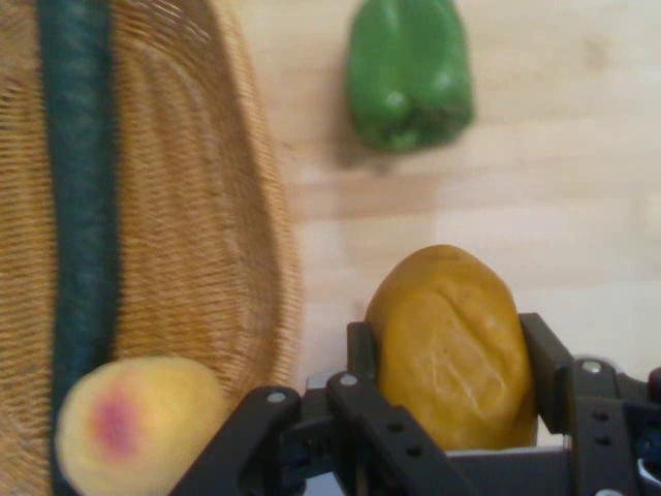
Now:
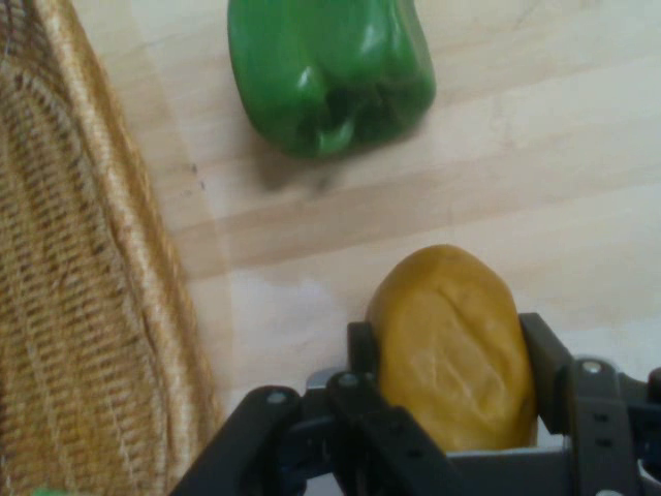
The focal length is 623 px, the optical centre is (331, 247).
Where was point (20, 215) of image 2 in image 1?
[155, 162]
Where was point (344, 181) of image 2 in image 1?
[399, 171]
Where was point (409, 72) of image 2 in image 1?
[462, 104]
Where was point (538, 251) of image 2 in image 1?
[529, 239]
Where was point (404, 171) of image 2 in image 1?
[443, 170]
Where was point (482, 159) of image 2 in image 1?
[500, 170]
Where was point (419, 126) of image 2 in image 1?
[459, 140]
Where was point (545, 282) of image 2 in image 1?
[531, 261]
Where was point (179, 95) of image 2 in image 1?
[285, 91]
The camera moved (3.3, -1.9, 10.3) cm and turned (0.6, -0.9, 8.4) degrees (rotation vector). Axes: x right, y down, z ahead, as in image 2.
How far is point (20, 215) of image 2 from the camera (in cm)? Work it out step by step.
Match in image 1: (155, 162)
Lens distortion: small
Without the rotation = (155, 162) rotated by (-0.6, 0.9, -8.4) degrees = (156, 195)
Shift in x = 156 - 20 = 136 px
Pixels from centre = 156 - 331 = -175 px
Depth = (focal length × move right - pixels from centre × move ahead) / shift = (623 × 3.3 - (-175) × 10.3) / 136 = (2055.9 - (-1802.5)) / 136 = 3858.4 / 136 = 28.4 cm
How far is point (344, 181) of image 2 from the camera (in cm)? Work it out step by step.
Match in image 1: (399, 171)
Lens distortion: small
Without the rotation = (399, 171) rotated by (-0.6, 0.9, -8.4) degrees = (397, 168)
Shift in x = 397 - 344 = 53 px
Pixels from centre = 397 - 331 = 66 px
Depth = (focal length × move right - pixels from centre × move ahead) / shift = (623 × 3.3 - 66 × 10.3) / 53 = (2055.9 - 679.8) / 53 = 1376.1 / 53 = 26.0 cm
